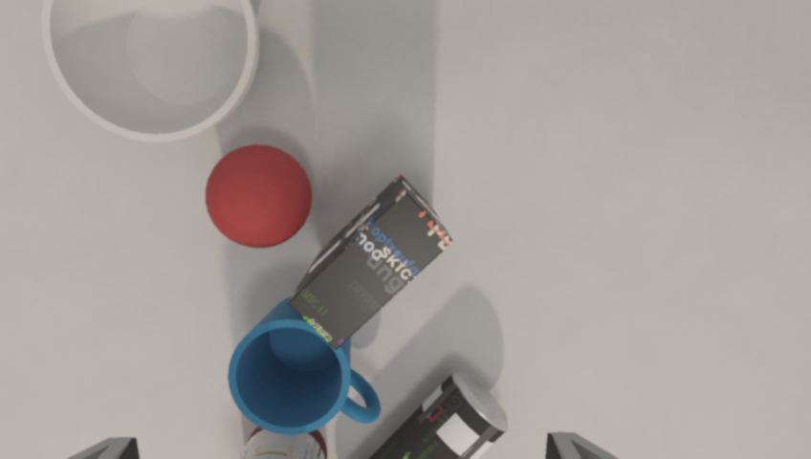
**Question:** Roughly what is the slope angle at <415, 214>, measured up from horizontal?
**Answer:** Around 0°.

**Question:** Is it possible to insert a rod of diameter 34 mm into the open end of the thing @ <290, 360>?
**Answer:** Yes.

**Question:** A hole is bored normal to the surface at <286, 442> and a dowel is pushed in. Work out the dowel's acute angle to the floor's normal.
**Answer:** Around 90°.

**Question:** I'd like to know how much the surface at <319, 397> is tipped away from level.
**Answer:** Around 86°.

